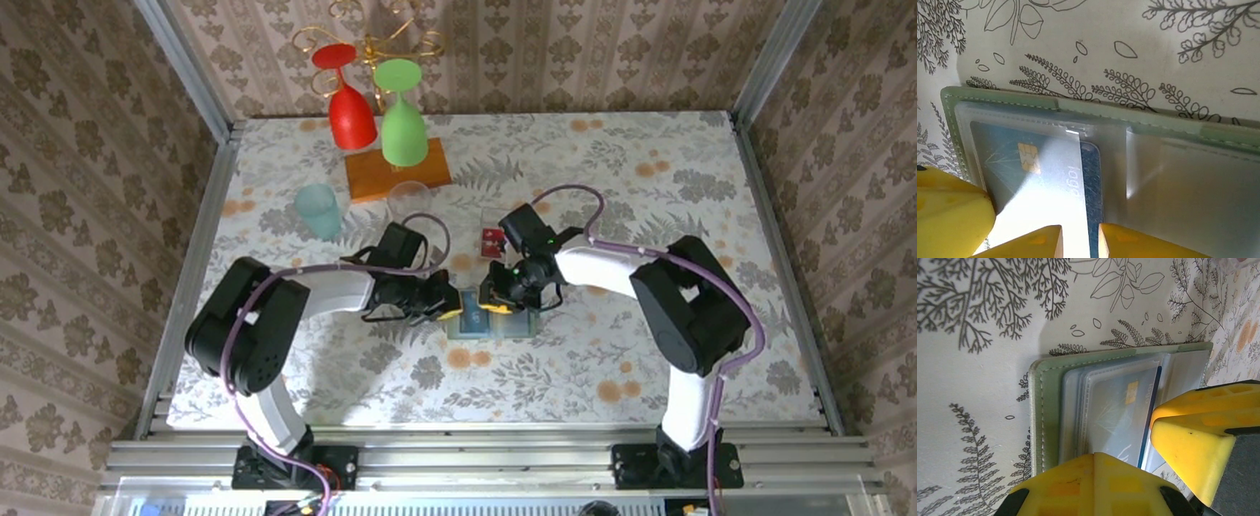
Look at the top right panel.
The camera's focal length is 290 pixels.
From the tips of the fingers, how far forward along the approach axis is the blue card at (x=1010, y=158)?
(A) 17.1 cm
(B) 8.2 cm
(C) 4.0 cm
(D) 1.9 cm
(D)
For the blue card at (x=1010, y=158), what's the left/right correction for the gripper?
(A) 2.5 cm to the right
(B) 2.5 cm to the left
(B)
